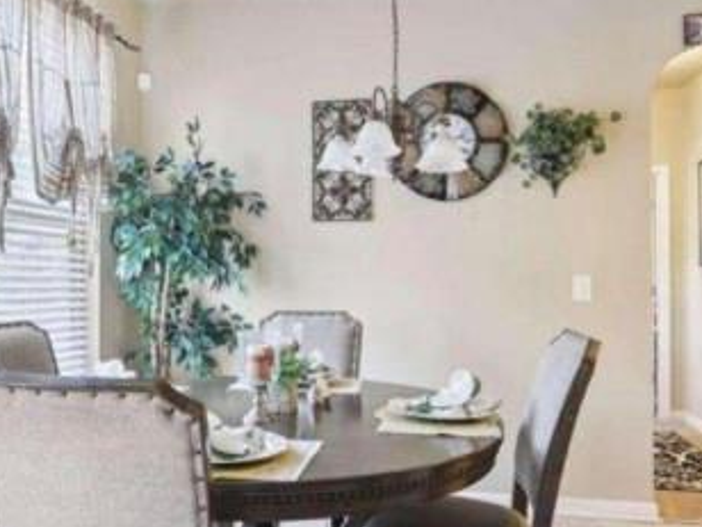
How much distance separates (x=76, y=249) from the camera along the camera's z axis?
3.86 m

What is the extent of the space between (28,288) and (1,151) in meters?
0.82

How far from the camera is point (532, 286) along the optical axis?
443 centimetres

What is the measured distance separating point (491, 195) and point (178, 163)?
5.55 ft

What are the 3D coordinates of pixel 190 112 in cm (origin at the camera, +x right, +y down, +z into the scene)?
(-91, -85, 461)

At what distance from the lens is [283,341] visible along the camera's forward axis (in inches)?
110

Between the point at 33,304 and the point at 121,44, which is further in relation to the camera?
the point at 121,44

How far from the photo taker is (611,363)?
4388 millimetres

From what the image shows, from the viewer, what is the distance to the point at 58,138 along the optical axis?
11.1ft

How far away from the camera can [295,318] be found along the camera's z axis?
3678mm

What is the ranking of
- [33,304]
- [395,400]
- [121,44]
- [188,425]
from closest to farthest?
1. [188,425]
2. [395,400]
3. [33,304]
4. [121,44]

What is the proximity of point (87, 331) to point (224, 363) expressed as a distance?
0.84 m

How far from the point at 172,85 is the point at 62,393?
3.48 meters

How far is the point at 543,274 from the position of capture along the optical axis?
4422 mm

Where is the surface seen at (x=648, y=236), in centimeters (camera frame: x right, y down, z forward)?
(145, -14, 436)

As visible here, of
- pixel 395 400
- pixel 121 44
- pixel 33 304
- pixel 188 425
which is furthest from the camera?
pixel 121 44

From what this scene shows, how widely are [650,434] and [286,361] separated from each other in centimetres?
250

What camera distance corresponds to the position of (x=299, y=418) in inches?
96.8

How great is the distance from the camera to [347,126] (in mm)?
4484

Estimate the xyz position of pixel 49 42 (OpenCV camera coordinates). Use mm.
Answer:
(-1266, -928, 3341)

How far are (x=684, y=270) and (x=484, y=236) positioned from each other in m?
3.09

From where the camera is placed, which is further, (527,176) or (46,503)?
(527,176)
